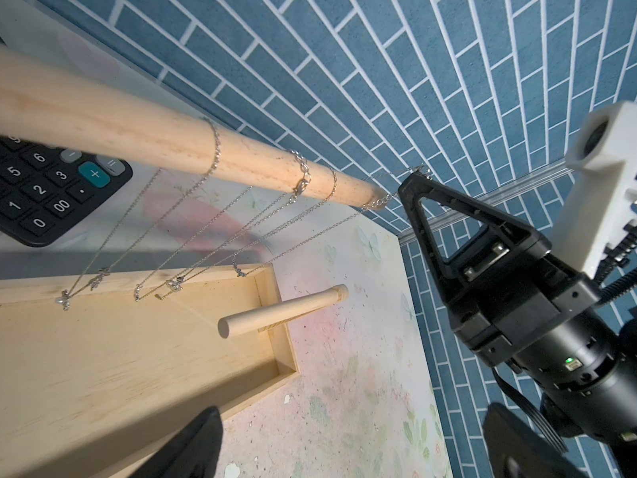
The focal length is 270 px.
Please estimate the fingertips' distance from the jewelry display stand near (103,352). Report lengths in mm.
264 mm
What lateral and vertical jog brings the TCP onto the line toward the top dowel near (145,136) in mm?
left by 61 mm, up by 82 mm
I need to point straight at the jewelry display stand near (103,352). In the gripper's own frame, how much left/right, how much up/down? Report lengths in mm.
left by 221 mm, down by 90 mm
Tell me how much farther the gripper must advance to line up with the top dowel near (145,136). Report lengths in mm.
22 mm
